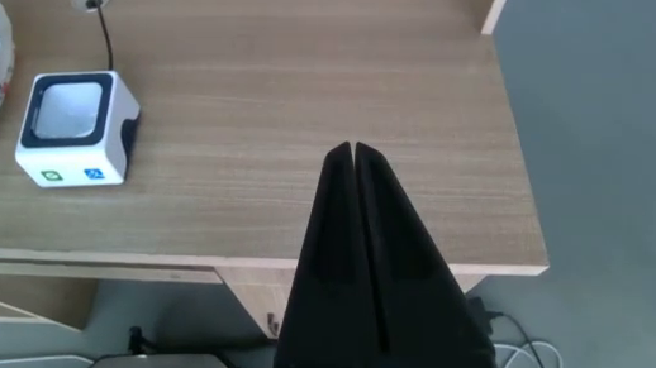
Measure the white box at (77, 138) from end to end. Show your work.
Real size ~ 12.3 cm
Opposite edges: (77, 72), (77, 185)
Size in the image = 185 - 72 = 113 px
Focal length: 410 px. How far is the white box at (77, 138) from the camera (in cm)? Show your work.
Distance = focal length * real size / size in the image = 410 * 12.3 / 113 = 44.6 cm
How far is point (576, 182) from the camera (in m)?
1.302
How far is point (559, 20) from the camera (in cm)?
165.4
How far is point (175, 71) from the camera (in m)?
0.543
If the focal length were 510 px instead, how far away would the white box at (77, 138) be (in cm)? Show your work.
Distance = focal length * real size / size in the image = 510 * 12.3 / 113 = 55.5 cm
